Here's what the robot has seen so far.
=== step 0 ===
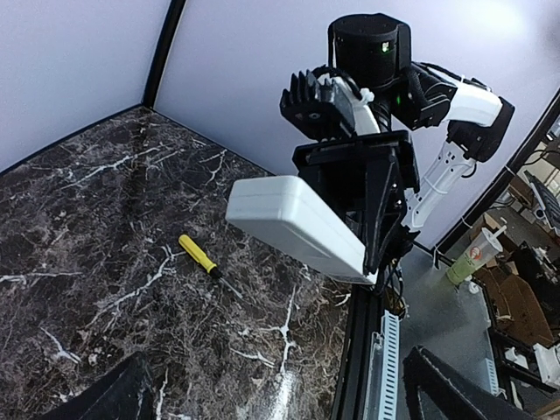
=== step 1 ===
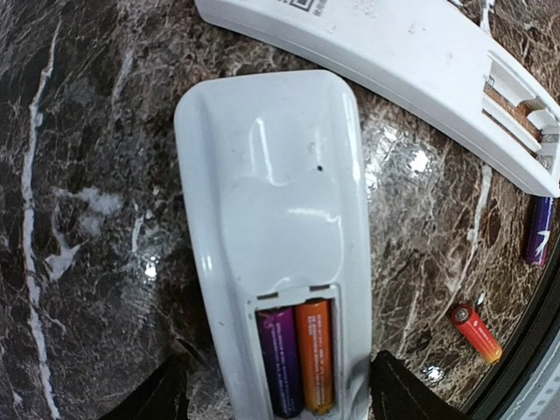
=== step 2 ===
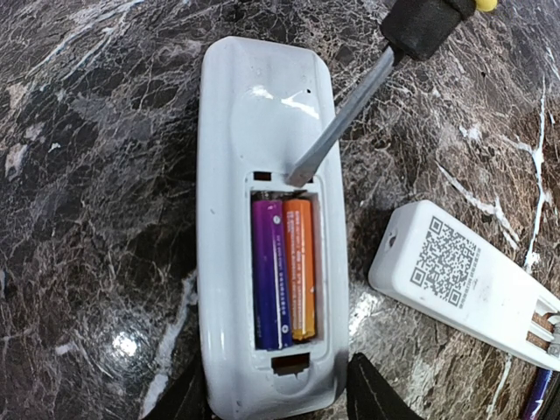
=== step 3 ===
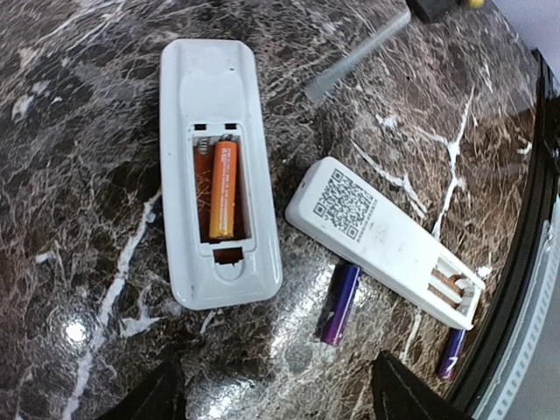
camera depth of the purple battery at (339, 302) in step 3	0.148 meters
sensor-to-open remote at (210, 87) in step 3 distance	0.126 meters
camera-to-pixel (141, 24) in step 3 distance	0.143 meters
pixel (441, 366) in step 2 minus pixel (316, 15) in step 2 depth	-0.020 meters
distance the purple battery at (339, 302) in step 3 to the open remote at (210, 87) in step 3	0.122 meters
